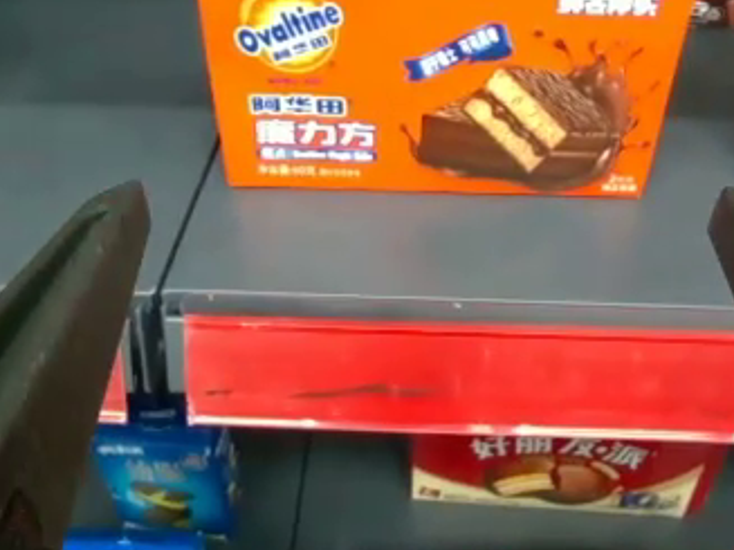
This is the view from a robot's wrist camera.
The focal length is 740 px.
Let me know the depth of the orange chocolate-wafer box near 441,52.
Estimated at 0.251m.
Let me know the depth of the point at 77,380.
Estimated at 0.093m.
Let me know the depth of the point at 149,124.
Estimated at 0.341m.
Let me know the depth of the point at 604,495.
Estimated at 0.630m.
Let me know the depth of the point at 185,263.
Estimated at 0.267m.
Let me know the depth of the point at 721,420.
Estimated at 0.253m.
